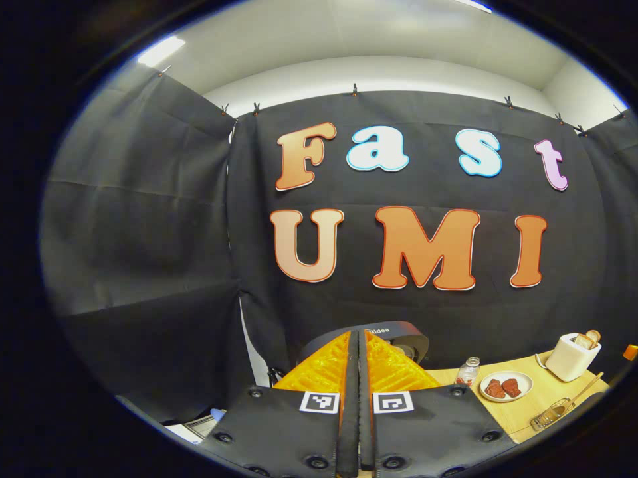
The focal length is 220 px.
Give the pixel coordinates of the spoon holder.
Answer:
(549, 416)

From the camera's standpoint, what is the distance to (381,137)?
68.9 cm

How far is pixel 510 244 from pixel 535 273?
0.615ft

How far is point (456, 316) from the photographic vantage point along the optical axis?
0.569 metres

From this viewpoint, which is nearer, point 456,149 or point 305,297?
point 456,149

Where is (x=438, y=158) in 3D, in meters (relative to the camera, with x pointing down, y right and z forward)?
(-0.330, 0.408, 0.609)

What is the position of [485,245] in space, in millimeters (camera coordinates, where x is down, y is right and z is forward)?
(25, 541, 540)

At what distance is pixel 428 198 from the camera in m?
0.618

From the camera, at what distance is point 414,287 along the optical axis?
632 millimetres

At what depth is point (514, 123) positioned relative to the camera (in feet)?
1.562

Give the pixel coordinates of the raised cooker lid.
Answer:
[403, 331]

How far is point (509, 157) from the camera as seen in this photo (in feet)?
1.643

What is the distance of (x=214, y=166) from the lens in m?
0.865

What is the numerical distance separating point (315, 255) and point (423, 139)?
63.8 centimetres

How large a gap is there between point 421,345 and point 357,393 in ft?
0.875

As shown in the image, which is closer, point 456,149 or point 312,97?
point 456,149

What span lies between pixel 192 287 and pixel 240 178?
1.913 feet

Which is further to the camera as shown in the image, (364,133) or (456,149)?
(364,133)

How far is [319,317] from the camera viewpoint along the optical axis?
80.5cm
